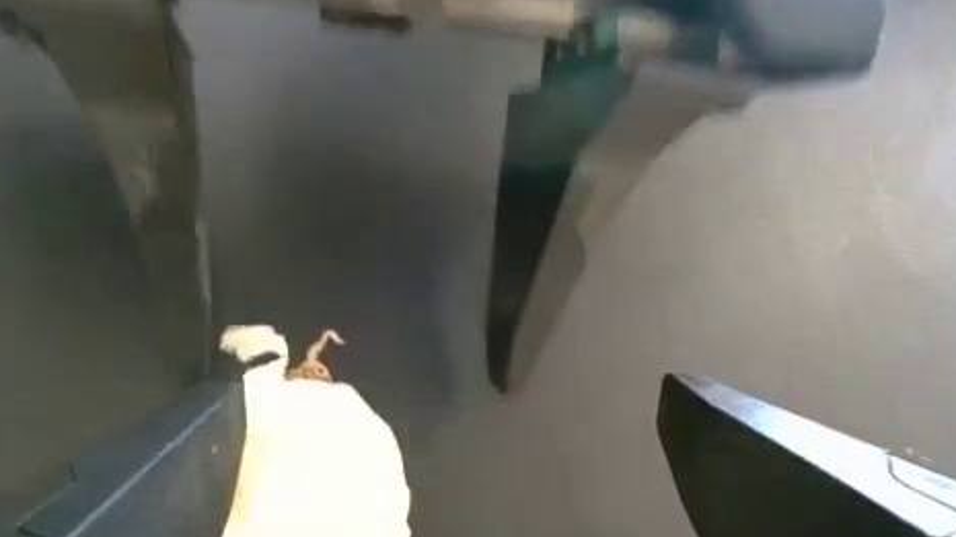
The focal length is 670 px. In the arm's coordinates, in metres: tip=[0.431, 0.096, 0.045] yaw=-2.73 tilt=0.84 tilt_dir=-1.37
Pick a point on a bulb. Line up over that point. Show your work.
Bulb: at (307, 517)
Spot straight below the gripper: (399, 479)
Gap right in the picture ≈ -0.024 m
Gap up in the picture ≈ -0.015 m
Picture right, in the arm's axes = (cos(yaw), sin(yaw)) = (cos(-2.73), sin(-2.73)) = (-0.916, -0.400)
Picture up, in the arm's axes = (-sin(yaw), cos(yaw)) = (0.400, -0.916)
Move = gap right × picture right + gap up × picture up = -0.024 × (-0.916, -0.400) + (-0.015) × (0.400, -0.916) = (0.016, 0.023) m
Goal = tip + move = (0.431, 0.096) + (0.016, 0.023) = (0.447, 0.119) m
Length of the move = √(0.016² + 0.023²) = 0.028 m
Lined up before the move (within 0.02 m)? 0.028 ≥ 0.02, so no
